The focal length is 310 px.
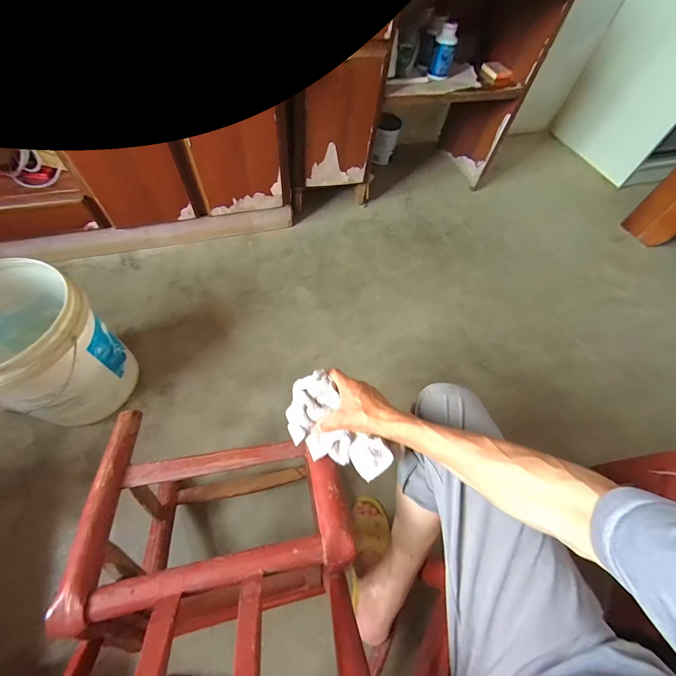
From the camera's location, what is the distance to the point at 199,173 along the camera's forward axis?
0.94 meters

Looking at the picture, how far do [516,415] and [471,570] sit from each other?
0.74 meters

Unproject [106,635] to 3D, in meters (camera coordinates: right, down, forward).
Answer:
(-0.317, 0.407, 0.430)

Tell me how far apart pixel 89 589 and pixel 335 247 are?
1062mm

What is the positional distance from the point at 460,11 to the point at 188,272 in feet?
4.11

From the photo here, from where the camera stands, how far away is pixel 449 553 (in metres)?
0.43

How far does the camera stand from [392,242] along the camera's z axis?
122.6cm

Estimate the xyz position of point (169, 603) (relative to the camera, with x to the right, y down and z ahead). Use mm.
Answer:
(-204, 320, 378)

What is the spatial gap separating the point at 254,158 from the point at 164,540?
998 mm

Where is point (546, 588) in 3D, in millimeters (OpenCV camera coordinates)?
(245, 295, 369)

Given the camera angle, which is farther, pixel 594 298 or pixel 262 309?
pixel 594 298

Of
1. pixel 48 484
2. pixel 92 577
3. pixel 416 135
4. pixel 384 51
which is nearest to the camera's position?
pixel 92 577

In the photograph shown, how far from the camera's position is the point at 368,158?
111.1cm

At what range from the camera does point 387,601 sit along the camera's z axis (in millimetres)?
545

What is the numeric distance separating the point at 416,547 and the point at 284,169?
1052 millimetres

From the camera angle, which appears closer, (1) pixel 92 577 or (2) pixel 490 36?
(1) pixel 92 577

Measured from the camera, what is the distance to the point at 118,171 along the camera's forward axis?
35.89 inches

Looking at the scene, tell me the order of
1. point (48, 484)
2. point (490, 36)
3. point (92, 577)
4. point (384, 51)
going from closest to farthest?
point (92, 577) < point (48, 484) < point (384, 51) < point (490, 36)

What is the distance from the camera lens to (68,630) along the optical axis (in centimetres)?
36.3

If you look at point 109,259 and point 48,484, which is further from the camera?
point 109,259

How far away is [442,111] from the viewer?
1.39 meters

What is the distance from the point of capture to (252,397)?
0.88m

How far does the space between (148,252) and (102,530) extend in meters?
0.93
